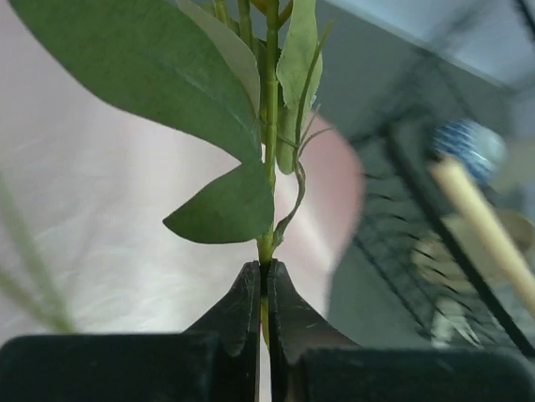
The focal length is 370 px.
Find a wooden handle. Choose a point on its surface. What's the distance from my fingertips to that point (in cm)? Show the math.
Where the fingertips would meet: pixel (265, 271), depth ≈ 14.9 cm
Wooden handle: pixel (449, 172), depth ≈ 26.6 cm
Forward = object depth − fingertip depth = 26.6 − 14.9 = 11.7 cm
Right of the fingertips ≈ 13.5 cm
Down from the fingertips ≈ -5.7 cm
Total distance = √(forward² + right² + down²) = √(11.7² + 13.5² + (-5.7)²) = 18.8 cm
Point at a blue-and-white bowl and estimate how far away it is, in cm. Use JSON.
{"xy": [466, 139], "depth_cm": 54.7}
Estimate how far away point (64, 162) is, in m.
0.309
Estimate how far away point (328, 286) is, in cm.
44.3
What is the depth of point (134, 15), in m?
0.083
